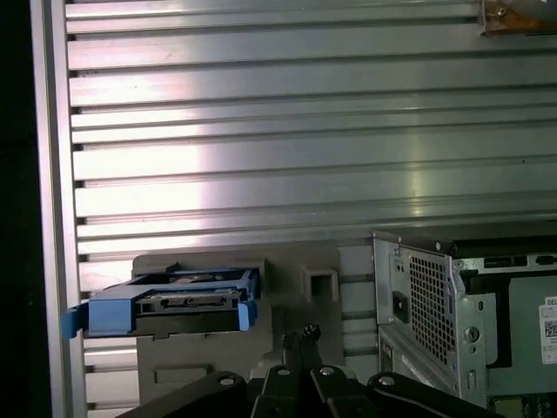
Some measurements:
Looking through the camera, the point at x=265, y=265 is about 0.337 m away.
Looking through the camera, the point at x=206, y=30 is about 0.369 m away.
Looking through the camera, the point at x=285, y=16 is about 0.370 m away.
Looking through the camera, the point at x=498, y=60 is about 0.376 m away.
